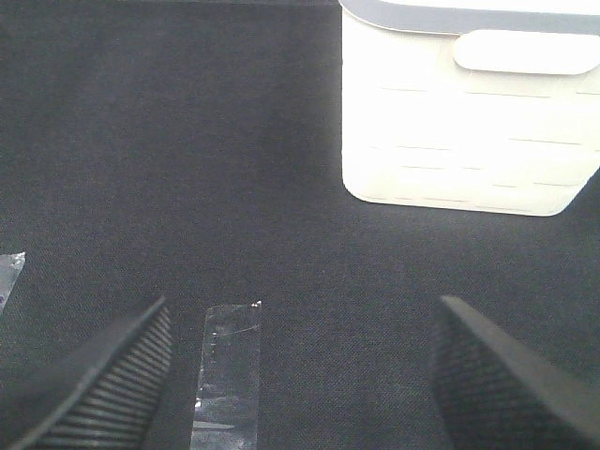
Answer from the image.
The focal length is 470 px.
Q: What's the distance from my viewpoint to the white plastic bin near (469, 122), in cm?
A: 35.4 centimetres
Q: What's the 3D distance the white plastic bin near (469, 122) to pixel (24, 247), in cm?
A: 38.9 centimetres
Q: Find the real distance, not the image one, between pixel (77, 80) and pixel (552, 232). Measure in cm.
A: 54.9 centimetres
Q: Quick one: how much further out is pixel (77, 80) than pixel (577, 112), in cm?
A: 23.5 centimetres
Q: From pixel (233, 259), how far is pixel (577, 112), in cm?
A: 29.0 centimetres
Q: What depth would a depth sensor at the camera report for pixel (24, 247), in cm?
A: 42.0 centimetres
